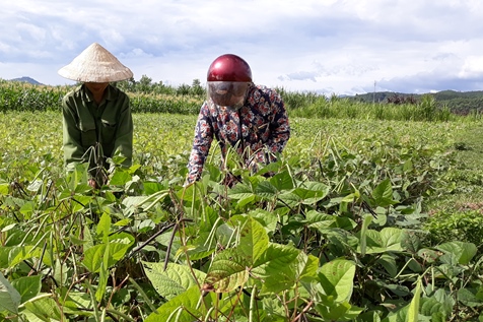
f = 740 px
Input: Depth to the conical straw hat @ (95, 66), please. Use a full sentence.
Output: From the look of it, the conical straw hat @ (95, 66) is 4.40 m from the camera.
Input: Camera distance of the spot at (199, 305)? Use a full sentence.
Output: The z-distance from the camera to the spot at (199, 305) is 1.99 m.
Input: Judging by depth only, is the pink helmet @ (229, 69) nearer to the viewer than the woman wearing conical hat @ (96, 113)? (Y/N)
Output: Y
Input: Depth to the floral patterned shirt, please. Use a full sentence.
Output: The camera sees the floral patterned shirt at a depth of 4.36 m.
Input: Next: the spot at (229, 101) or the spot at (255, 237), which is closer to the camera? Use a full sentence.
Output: Checking the spot at (229, 101) against the spot at (255, 237), the one with less depth is the spot at (255, 237).
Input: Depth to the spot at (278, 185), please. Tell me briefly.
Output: The spot at (278, 185) is at a depth of 2.45 m.
